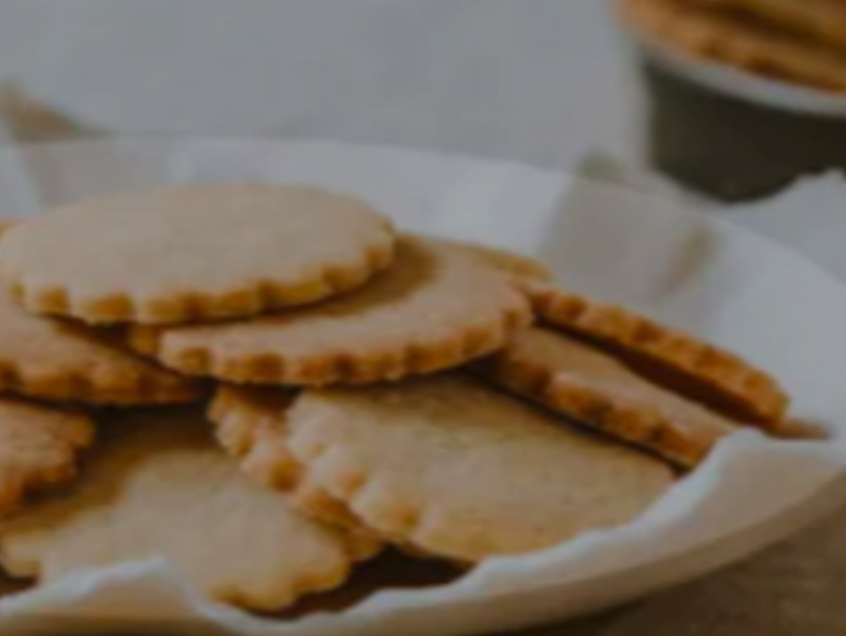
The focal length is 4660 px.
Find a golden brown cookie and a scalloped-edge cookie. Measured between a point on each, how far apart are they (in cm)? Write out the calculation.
Golden brown cookie: at (362, 326), depth ≈ 74.4 cm
Scalloped-edge cookie: at (195, 254), depth ≈ 76.4 cm
Gap across the image ≈ 2.9 cm
Depth gap = 76.4 - 74.4 = 2.0 cm
Distance = √(gap across the image² + depth gap²) = √(2.9² + 2.0²) = 3.5 cm
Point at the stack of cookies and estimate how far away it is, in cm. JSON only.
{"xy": [191, 391], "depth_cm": 74.5}
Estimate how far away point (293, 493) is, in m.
0.720
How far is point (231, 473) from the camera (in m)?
0.733
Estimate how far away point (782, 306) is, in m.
0.809
